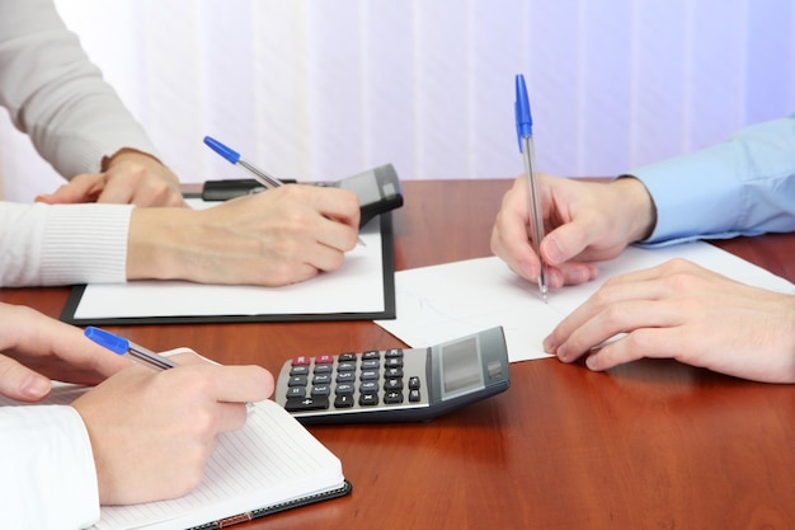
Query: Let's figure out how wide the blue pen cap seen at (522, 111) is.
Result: 0.4 inches
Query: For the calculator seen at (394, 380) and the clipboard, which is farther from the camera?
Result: The clipboard
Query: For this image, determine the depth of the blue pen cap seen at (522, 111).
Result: 45.4 inches
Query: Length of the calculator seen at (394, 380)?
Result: 5.2 inches
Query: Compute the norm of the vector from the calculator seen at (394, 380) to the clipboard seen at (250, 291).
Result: 8.6 inches
